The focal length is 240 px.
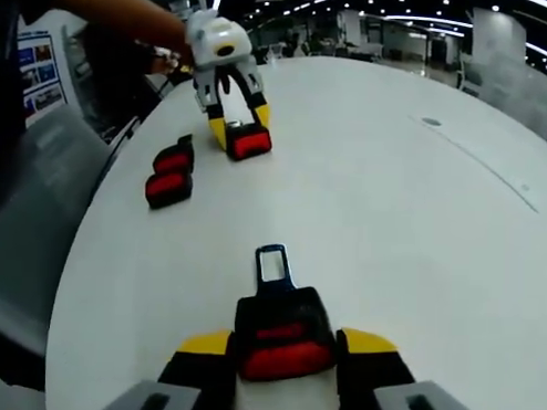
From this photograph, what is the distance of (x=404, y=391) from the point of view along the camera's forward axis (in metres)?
0.043

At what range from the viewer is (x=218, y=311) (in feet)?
0.449

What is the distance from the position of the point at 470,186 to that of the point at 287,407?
278 millimetres

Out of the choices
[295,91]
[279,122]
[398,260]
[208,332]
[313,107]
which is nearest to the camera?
[208,332]

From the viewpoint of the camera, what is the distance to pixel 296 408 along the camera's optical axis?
0.085 m

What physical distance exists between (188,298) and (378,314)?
0.126 meters

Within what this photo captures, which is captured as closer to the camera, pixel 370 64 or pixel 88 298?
pixel 88 298

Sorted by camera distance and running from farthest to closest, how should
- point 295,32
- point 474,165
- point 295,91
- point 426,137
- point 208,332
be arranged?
point 295,32, point 295,91, point 426,137, point 474,165, point 208,332

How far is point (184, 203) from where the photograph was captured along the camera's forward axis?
23.3 centimetres

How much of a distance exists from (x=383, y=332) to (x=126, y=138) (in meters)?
1.006

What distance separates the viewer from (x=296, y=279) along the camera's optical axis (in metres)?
0.148

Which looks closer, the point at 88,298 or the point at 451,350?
the point at 451,350

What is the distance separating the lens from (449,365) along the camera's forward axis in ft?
0.268

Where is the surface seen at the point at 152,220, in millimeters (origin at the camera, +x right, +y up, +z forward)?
(-127, -13, 222)

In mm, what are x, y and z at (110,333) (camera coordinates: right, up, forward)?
(-126, -93, 126)

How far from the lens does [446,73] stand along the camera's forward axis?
12.019 feet

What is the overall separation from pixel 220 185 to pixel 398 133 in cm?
26.5

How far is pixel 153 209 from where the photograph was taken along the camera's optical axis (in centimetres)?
23.6

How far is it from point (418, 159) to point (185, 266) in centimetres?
27.8

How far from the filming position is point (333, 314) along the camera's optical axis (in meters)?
0.125

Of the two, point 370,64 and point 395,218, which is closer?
point 395,218

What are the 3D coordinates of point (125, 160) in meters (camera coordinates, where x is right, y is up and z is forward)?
(-0.286, 0.093, 0.385)

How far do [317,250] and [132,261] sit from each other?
16.2 centimetres
